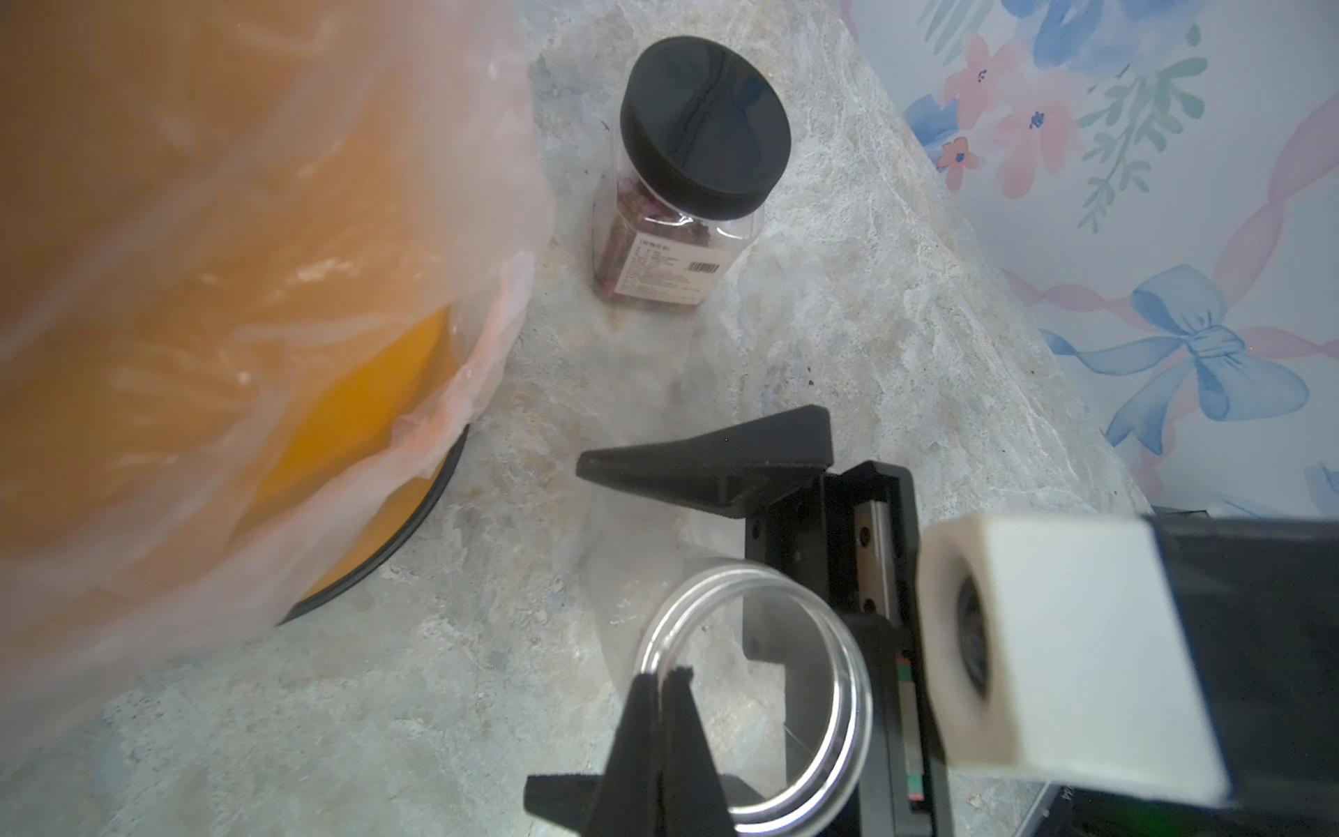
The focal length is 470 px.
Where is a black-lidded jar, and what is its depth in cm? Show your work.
Location: (699, 161)
Opposite edges: (612, 157), (764, 200)
Span in pixels = √((764 - 612)² + (200 - 157)²) = 158 px
Physical span ≈ 7.7 cm
Depth = focal length · physical span / span in pixels = 470 · 7.7 / 158 = 22.9 cm
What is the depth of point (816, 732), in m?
0.112
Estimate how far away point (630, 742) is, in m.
0.073
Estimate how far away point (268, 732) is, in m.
0.208
